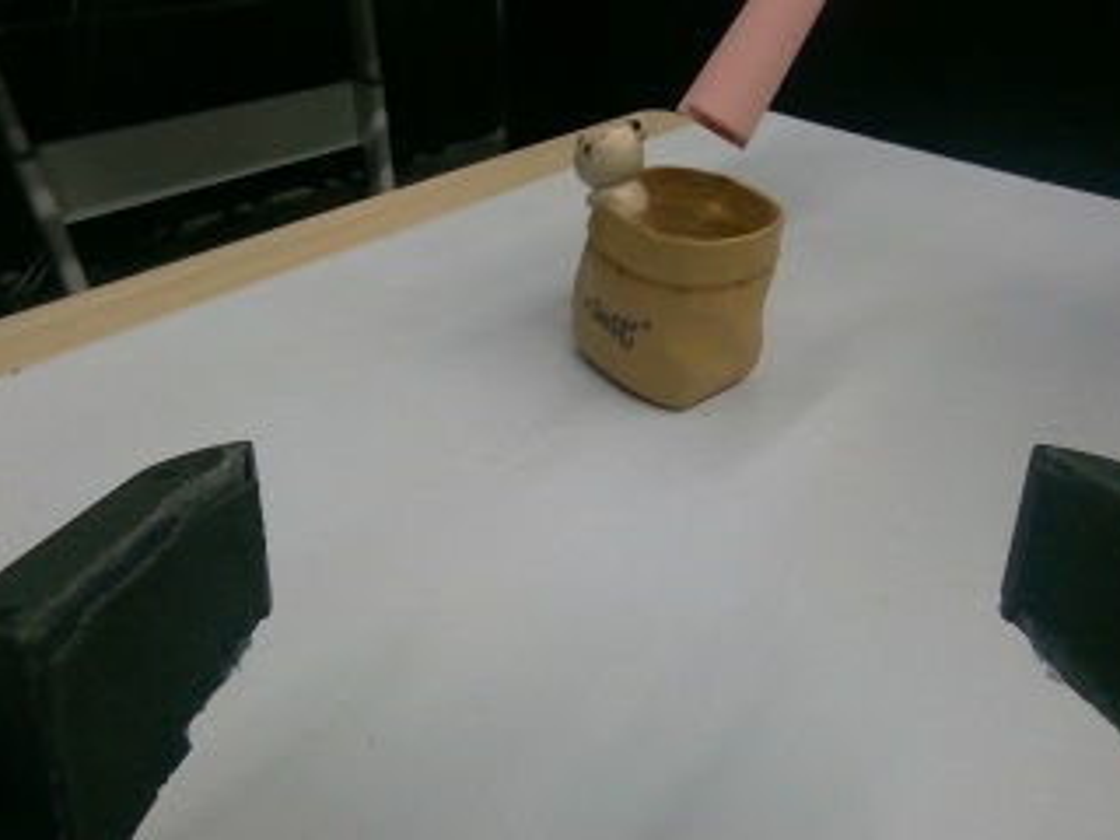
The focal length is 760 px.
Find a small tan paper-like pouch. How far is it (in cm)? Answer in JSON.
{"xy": [673, 285], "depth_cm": 28.5}
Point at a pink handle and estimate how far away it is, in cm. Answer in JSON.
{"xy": [740, 78], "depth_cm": 29.0}
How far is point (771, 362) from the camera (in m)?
0.354
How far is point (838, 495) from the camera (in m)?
0.285
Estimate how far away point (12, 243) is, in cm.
143.7
